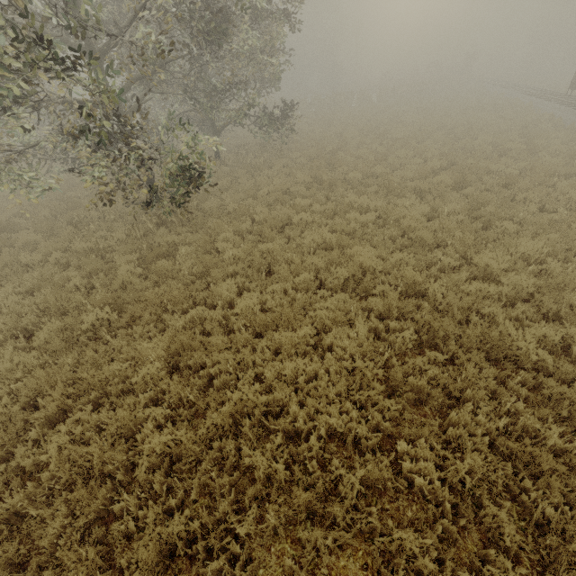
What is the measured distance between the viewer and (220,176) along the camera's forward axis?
14078mm

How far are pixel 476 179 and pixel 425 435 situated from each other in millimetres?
11314

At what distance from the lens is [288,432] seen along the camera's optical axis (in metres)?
4.36

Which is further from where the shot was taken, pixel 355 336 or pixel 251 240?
pixel 251 240

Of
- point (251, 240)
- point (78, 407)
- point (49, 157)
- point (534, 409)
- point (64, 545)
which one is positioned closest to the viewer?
point (64, 545)

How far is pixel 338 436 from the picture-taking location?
13.9 feet

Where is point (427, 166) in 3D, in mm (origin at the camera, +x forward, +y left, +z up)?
(12680, -6162, 5329)

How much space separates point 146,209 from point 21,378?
17.4 ft

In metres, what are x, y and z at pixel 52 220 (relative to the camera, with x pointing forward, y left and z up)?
(11.49, 9.39, 2.71)

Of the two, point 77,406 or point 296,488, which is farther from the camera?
point 77,406

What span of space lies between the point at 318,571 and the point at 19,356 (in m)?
6.09

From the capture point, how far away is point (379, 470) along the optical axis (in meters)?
3.74

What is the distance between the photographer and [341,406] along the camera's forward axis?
4.47 meters

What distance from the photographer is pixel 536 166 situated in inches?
435

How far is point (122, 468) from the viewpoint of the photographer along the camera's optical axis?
13.3ft

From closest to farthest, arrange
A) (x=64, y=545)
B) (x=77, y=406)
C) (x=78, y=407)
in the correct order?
(x=64, y=545) → (x=78, y=407) → (x=77, y=406)

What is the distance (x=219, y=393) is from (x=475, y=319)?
4.91m

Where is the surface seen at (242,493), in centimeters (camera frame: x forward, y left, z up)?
(386, 61, -276)

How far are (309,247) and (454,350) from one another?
15.2ft

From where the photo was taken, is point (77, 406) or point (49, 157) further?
point (49, 157)

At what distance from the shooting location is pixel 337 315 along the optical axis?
5660mm
